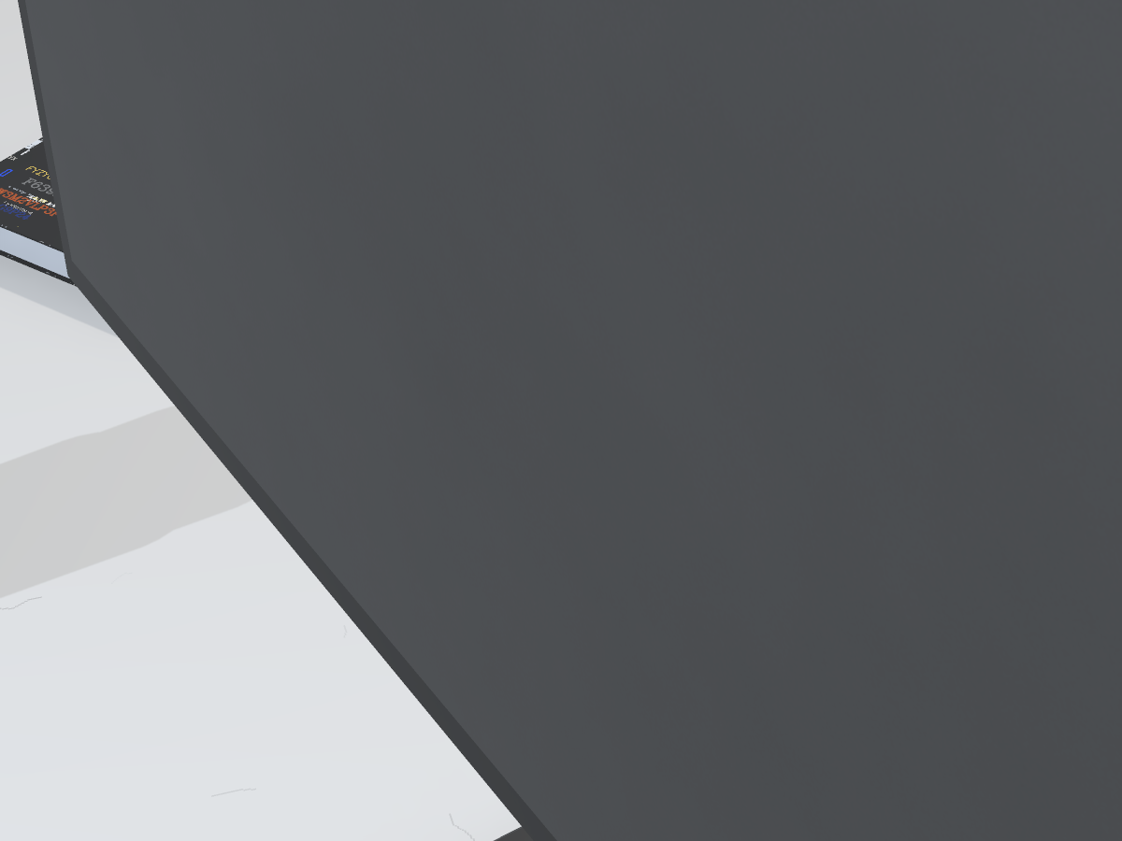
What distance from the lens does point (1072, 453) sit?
0.247 metres

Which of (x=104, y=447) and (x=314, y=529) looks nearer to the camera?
(x=314, y=529)

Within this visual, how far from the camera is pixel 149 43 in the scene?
49.4 centimetres

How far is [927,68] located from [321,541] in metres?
0.298

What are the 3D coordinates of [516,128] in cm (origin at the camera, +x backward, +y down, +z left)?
(-34.3, -5.1, 0.8)

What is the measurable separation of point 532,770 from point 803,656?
0.440 ft

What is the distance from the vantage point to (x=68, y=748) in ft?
2.092

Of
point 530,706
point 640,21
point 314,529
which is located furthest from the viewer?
point 314,529

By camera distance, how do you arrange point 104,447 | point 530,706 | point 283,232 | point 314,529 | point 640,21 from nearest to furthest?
point 640,21 < point 530,706 < point 283,232 < point 314,529 < point 104,447

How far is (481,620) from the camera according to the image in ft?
1.431

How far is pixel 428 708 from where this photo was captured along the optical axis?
48.7 cm

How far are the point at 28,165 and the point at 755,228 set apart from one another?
2.200 feet

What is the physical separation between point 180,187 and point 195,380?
0.226ft

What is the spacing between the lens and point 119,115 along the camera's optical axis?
0.535 meters

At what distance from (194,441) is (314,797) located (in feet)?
0.632

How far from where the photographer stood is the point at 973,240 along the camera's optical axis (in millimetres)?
249

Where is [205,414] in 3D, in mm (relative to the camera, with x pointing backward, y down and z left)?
(-562, -2, 102)

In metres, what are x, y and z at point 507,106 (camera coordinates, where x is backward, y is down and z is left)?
(-0.343, -0.055, 0.009)

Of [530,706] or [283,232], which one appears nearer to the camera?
[530,706]

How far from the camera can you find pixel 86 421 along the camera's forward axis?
77.4 cm

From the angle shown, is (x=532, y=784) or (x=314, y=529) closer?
(x=532, y=784)

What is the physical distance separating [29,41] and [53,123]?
2.5cm

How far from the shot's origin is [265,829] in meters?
0.611
